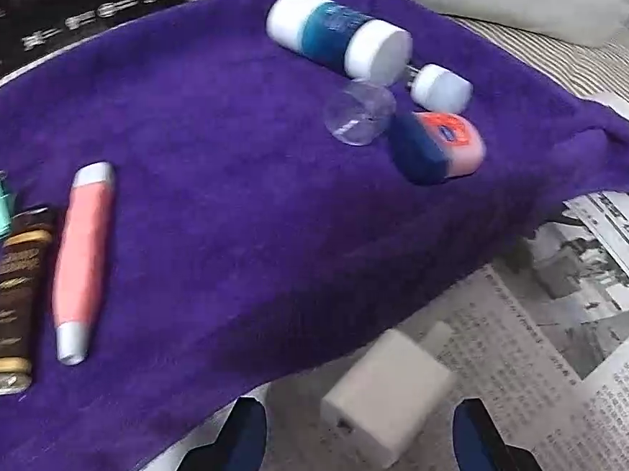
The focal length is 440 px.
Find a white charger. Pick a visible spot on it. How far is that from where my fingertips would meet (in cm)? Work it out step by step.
Where the fingertips would meet: at (358, 410), depth ≈ 13.1 cm
White charger: at (392, 388), depth ≈ 11.5 cm
Ahead = object depth - fingertip depth = 11.5 - 13.1 = -1.6 cm
Right of the fingertips ≈ 0.9 cm
Down from the fingertips ≈ -1.0 cm
Distance = √(ahead² + right² + down²) = √((-1.6)² + 0.9² + (-1.0)²) = 2.1 cm
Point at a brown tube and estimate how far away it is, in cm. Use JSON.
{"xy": [4, 372], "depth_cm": 11.4}
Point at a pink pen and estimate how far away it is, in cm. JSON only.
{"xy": [88, 213], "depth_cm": 14.7}
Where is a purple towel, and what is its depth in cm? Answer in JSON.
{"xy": [268, 246], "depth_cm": 15.9}
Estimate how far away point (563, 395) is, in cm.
14.4
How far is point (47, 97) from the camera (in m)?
0.179
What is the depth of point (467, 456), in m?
0.102
